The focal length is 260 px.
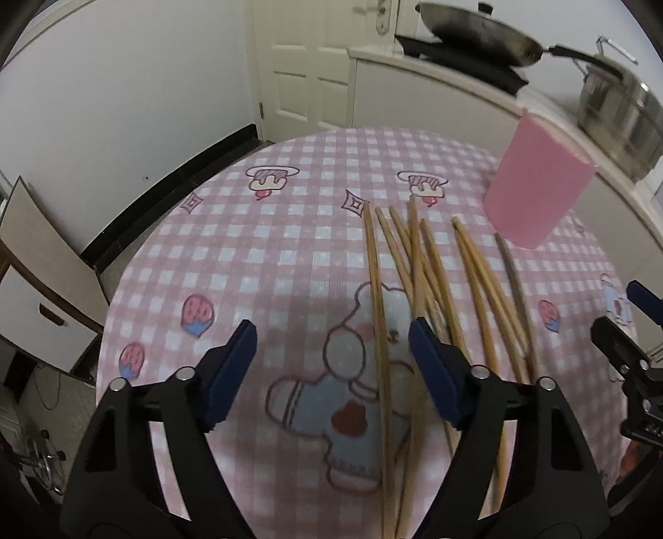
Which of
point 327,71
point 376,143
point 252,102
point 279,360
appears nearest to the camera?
point 279,360

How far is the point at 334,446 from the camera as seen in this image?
0.361ft

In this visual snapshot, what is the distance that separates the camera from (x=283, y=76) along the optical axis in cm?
109.1

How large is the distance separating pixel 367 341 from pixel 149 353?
14.6 centimetres

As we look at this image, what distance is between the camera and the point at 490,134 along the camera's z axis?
0.352 m

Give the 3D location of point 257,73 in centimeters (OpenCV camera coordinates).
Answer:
(-43.7, -104.8, 115.3)

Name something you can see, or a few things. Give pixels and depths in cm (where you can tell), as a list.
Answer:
- door [307,62]: 95.7 cm
- cabinet [37,290]
- pink checked cloth [269,249]: 18.4 cm

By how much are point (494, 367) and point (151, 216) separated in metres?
1.536

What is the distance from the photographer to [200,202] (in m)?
0.213

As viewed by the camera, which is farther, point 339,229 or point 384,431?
point 339,229

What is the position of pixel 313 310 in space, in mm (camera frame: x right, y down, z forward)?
(-13, 34, 158)

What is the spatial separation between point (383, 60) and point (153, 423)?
1.913 feet

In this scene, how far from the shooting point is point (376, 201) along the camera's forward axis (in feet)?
0.707

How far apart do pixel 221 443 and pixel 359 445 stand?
78mm

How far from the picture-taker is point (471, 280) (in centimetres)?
17.0

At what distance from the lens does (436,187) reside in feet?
0.757

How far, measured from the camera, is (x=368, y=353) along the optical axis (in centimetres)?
14.3

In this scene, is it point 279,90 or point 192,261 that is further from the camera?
point 279,90
